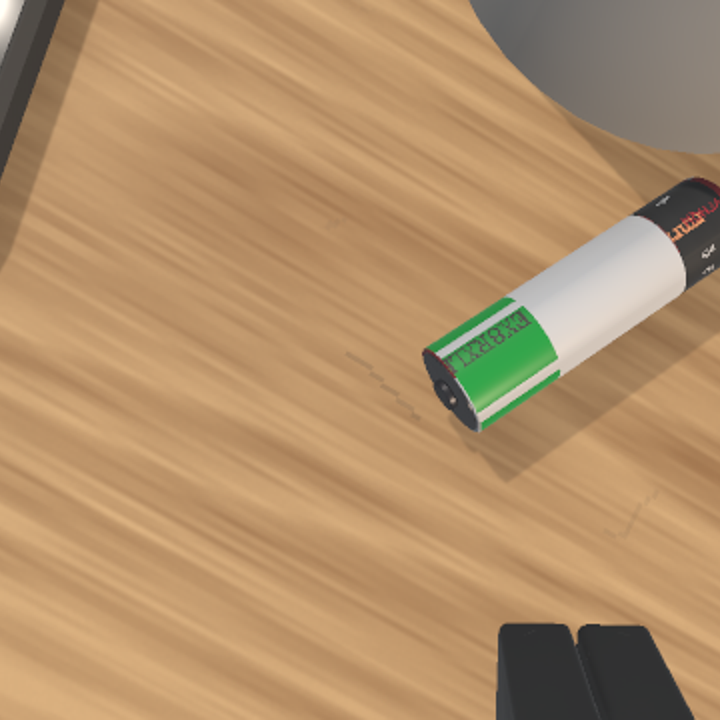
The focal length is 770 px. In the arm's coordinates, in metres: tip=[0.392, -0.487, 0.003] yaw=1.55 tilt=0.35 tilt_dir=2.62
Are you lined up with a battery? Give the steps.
Battery: at (583, 303)
Spot straight below the gripper: (544, 661)
Gap right in the image ≈ 0.001 m
Gap up in the image ≈ 0.051 m
Image right, in the arm's axes = (cos(yaw), sin(yaw)) = (cos(1.55), sin(1.55)) = (0.021, 1.000)
Image up, in the arm's axes = (-sin(yaw), cos(yaw)) = (-1.000, 0.021)
Move = gap right × image right + gap up × image up = 0.001 × (0.021, 1.000) + 0.051 × (-1.000, 0.021) = (-0.051, 0.002) m
Goal = tip + move = (0.392, -0.487) + (-0.051, 0.002) = (0.341, -0.485) m
Length of the move = √((-0.051)² + 0.002²) = 0.051 m
Lined up (within 0.02 m)? 0.051 ≥ 0.02, so no
